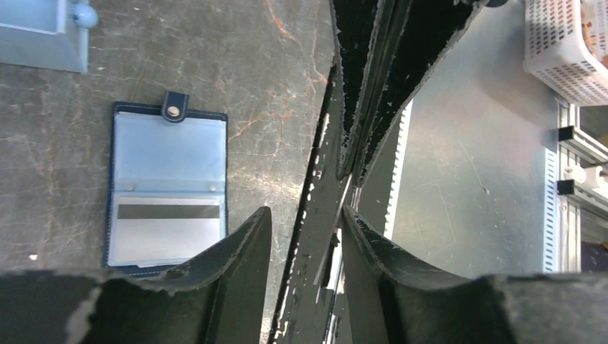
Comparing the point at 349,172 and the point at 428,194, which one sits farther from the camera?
the point at 428,194

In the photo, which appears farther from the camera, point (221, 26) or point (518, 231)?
point (518, 231)

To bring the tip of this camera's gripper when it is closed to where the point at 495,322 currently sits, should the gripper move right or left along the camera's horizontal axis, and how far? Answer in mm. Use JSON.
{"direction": "right", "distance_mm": 21}

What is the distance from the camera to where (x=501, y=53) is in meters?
0.571

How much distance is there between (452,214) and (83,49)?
0.478 meters

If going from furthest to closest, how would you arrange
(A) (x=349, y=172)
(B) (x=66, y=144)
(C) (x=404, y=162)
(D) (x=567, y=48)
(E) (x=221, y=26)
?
1. (D) (x=567, y=48)
2. (C) (x=404, y=162)
3. (E) (x=221, y=26)
4. (B) (x=66, y=144)
5. (A) (x=349, y=172)

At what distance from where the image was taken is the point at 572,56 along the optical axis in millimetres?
513

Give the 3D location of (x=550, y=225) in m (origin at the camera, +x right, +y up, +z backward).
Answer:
(0.442, -0.096, -0.562)

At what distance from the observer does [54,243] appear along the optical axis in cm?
25.0

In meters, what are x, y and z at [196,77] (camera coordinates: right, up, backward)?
(-0.116, 0.099, -0.320)

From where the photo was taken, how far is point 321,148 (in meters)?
0.374

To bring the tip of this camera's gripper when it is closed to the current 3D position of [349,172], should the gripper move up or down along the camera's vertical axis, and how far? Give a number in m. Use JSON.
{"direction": "up", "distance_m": 0.019}

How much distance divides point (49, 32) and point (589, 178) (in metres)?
0.824

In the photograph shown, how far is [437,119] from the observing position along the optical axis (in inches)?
18.44

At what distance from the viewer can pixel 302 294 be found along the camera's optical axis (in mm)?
336

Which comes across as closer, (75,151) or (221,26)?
(75,151)

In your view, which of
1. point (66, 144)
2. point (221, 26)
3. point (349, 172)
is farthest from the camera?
point (221, 26)

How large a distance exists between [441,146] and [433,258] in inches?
6.47

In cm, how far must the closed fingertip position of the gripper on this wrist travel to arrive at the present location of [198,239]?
17.3

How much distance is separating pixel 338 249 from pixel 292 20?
285mm

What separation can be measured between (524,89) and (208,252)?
0.691m

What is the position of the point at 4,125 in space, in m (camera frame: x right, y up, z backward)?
(-0.244, 0.038, -0.247)

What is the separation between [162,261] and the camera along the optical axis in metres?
0.265

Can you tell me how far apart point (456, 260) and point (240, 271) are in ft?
1.454

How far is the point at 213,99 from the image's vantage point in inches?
12.77

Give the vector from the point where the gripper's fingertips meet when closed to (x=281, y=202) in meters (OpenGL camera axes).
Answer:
(-0.028, -0.014, -0.193)

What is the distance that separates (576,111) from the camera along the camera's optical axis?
0.669 m
